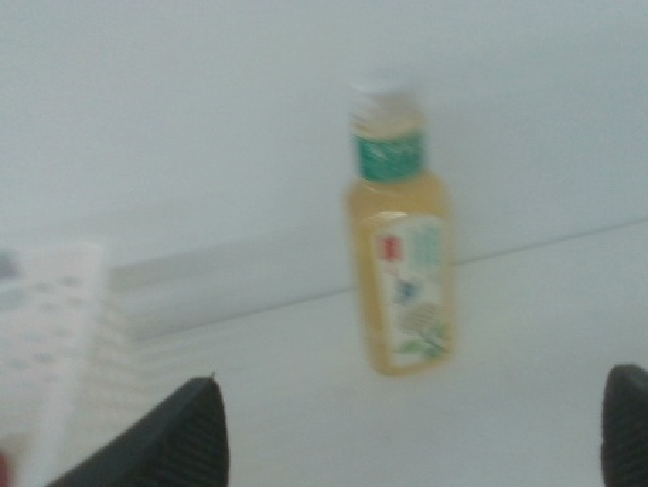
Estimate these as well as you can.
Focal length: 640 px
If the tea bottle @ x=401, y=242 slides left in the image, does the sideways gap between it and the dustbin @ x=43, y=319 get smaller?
yes
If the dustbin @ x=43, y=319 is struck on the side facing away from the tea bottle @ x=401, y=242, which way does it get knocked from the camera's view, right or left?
right
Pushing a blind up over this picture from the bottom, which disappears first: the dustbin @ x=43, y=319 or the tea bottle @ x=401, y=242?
the dustbin
